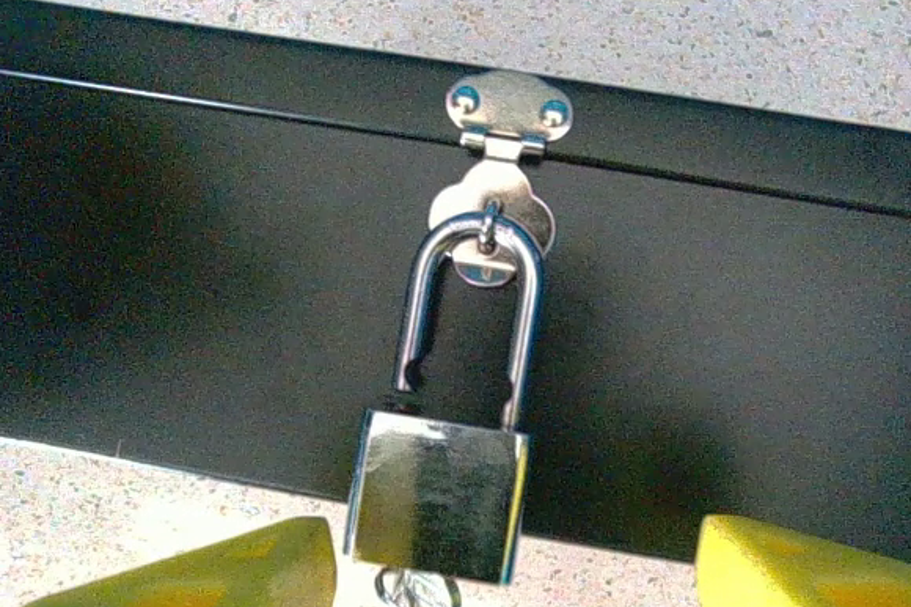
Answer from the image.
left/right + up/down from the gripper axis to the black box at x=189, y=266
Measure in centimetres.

6.1 centimetres to the left / 3.0 centimetres up.

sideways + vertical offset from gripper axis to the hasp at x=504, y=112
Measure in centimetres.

0.2 centimetres to the left / 5.7 centimetres up.

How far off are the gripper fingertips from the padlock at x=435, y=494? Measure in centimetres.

1.6 centimetres.

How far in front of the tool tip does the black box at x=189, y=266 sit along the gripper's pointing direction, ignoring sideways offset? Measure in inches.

1.6 inches.

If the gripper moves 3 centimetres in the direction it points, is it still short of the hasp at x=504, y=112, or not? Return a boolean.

True

